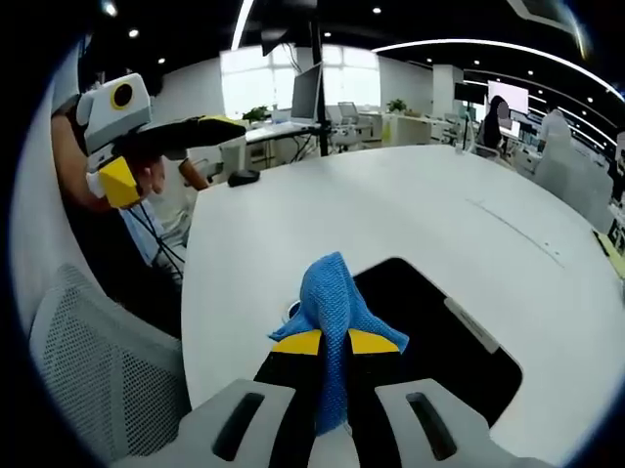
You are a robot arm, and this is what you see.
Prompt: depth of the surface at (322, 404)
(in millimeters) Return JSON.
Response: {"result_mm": 82}

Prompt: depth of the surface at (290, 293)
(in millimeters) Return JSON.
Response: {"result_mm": 230}

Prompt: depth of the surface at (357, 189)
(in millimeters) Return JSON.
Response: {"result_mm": 441}

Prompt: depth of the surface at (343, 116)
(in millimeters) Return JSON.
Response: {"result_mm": 3465}

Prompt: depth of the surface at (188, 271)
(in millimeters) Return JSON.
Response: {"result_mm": 279}

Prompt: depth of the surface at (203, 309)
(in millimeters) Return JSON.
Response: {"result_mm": 218}

